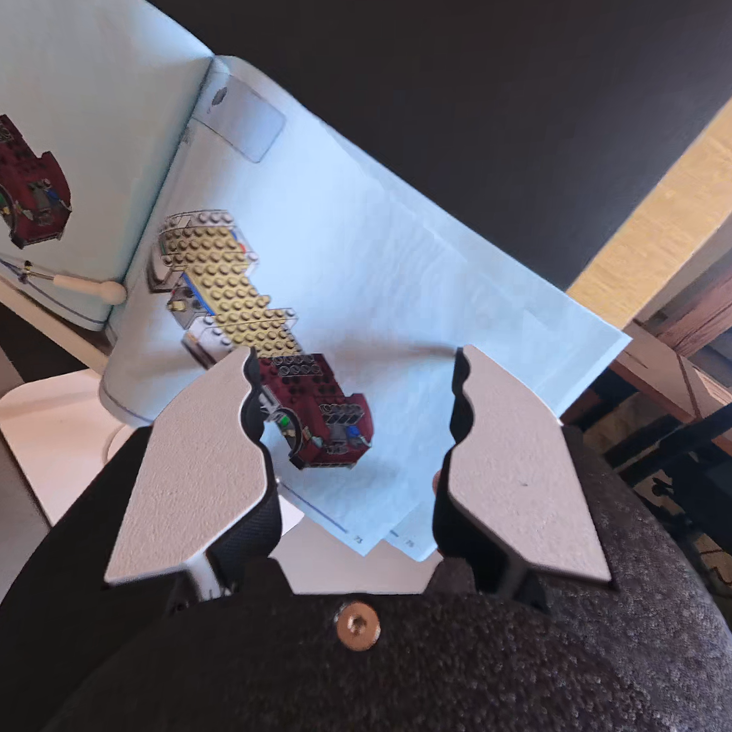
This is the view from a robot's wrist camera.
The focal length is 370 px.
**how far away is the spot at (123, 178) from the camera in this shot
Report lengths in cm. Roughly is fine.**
~15 cm

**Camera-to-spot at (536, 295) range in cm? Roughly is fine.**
~13 cm

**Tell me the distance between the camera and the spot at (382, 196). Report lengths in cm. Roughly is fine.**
~13 cm

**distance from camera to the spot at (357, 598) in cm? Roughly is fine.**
~5 cm

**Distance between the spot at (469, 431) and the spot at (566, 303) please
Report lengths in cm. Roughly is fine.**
~7 cm

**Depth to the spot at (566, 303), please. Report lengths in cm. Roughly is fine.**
~13 cm

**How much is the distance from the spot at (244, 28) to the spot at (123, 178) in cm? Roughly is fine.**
~7 cm

